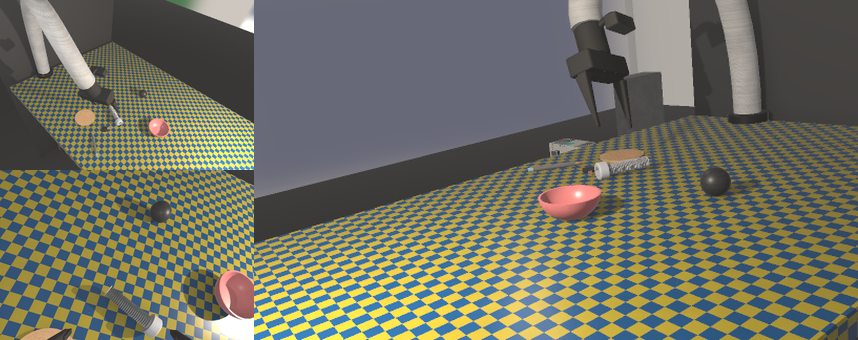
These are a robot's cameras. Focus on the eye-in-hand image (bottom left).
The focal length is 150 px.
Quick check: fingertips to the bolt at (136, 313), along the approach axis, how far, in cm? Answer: It's 6.6 cm.
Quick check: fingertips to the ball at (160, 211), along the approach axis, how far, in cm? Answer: It's 12.7 cm.
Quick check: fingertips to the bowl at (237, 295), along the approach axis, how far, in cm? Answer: It's 14.4 cm.
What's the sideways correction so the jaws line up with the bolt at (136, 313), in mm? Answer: Approximately 23 mm to the right.
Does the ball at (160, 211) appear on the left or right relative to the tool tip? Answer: The answer is right.
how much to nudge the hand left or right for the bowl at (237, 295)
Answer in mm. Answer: For the bowl at (237, 295): 232 mm to the right.
